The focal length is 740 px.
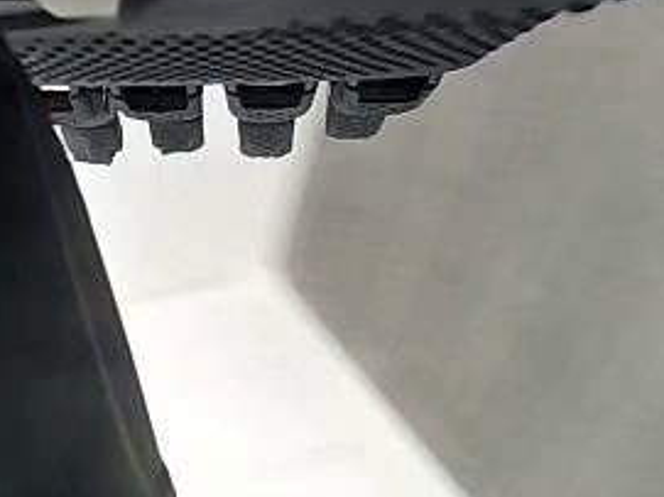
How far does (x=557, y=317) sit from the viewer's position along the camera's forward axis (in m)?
0.870

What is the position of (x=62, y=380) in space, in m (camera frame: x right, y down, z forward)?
(-0.021, 0.010, 0.055)

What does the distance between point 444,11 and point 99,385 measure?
0.139ft

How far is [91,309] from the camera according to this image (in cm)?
5.9

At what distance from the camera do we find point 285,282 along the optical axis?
1.198 m

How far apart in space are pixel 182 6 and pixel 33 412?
0.034 meters

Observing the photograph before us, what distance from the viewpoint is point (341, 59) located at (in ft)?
0.295

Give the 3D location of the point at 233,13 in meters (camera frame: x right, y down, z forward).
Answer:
(-0.008, -0.019, 0.060)

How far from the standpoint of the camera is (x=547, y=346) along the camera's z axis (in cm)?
88.7

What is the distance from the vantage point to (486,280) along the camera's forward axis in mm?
944

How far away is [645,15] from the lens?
742 mm

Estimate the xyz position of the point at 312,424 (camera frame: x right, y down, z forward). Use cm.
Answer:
(-2.9, 24.5, 100.9)

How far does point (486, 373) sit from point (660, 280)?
0.268m

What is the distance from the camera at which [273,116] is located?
12.5cm

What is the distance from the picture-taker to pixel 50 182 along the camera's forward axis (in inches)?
2.23

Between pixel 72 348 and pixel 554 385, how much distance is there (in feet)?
2.921
